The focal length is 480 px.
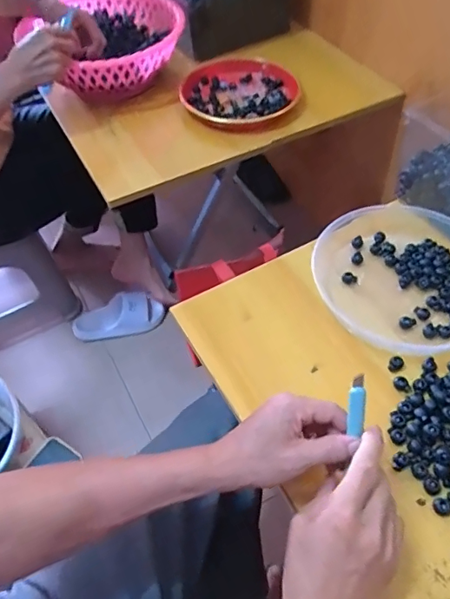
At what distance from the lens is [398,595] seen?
42.5 centimetres

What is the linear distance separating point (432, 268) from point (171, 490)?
17.01 inches

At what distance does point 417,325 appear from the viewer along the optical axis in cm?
58.3

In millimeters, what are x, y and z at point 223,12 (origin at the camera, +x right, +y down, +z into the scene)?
(-3, -635, 1066)

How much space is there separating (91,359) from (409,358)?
2.796 ft

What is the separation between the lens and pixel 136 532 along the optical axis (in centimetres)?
53.7

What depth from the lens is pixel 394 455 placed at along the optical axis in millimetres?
487

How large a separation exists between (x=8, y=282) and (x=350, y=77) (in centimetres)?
87.6

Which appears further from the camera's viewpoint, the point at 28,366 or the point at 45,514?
the point at 28,366

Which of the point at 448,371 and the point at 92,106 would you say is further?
the point at 92,106

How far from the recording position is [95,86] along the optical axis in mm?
854

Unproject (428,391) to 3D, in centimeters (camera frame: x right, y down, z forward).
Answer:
(22.0, 10.0, 52.2)

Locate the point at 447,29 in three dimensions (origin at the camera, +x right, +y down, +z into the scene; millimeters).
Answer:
(683, -827, 1479)

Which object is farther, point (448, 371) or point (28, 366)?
point (28, 366)

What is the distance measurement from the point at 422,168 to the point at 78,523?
0.594m

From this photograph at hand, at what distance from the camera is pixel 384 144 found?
1.225m

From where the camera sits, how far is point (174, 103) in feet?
2.953

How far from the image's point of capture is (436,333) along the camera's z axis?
57.5 centimetres

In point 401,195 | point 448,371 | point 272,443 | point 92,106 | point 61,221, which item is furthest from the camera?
point 61,221

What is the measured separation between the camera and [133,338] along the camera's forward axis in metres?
1.204

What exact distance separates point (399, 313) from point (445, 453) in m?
0.179

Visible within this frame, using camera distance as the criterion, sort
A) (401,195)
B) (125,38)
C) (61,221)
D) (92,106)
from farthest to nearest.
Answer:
(61,221) > (125,38) > (92,106) > (401,195)

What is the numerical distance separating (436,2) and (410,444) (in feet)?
4.754
